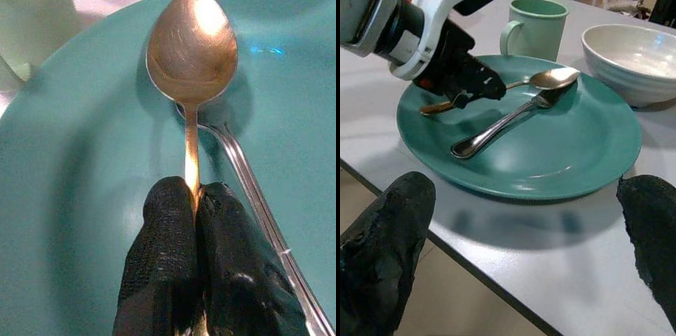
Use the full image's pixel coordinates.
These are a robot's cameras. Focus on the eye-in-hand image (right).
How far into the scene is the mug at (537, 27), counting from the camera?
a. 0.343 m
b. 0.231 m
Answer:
a
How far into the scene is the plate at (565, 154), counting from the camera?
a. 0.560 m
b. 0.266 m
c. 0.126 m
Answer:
b
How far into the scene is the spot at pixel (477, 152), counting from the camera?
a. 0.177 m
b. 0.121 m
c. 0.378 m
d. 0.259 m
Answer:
d
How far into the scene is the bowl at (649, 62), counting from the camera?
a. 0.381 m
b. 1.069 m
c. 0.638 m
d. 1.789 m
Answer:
a
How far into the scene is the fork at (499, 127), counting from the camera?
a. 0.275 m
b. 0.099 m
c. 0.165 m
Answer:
a
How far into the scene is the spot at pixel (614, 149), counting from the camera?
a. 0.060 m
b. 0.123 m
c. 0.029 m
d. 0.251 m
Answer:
d
